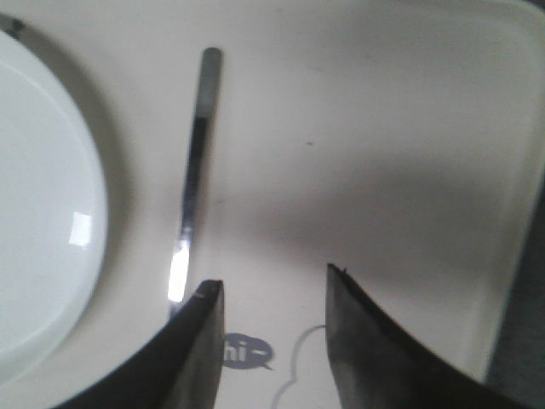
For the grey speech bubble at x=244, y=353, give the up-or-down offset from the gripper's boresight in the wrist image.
Target offset 7.6 centimetres down.
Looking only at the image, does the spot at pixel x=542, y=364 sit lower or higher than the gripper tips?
In the image, the spot at pixel x=542, y=364 appears lower than the gripper tips.
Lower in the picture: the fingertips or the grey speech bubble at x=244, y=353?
The grey speech bubble at x=244, y=353 is lower in the picture.
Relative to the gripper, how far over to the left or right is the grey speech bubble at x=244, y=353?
Estimate: 1.6 centimetres left.
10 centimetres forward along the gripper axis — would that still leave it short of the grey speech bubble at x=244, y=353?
No.
